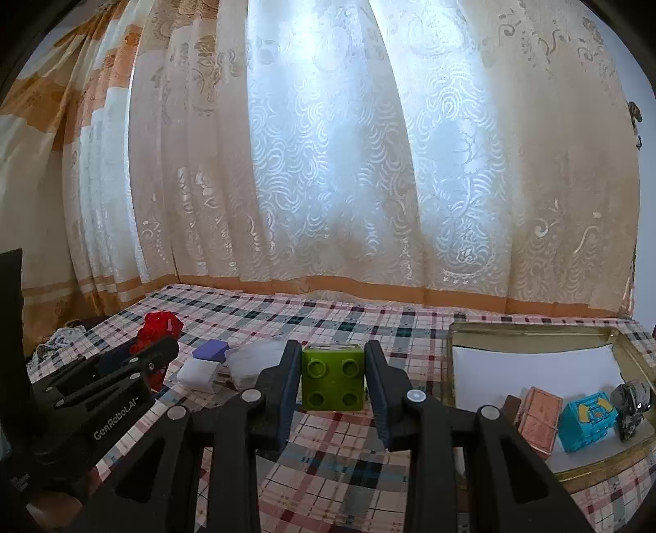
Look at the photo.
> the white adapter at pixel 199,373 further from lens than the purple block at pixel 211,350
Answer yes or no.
no
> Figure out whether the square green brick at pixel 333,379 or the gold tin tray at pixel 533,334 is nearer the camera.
the square green brick
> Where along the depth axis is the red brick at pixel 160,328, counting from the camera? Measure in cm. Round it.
Its depth is about 16cm.
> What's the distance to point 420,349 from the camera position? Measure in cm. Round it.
30cm, roughly.
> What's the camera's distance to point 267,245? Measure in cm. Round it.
Somewhere near 45cm.
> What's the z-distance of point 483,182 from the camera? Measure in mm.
Close to 288mm.
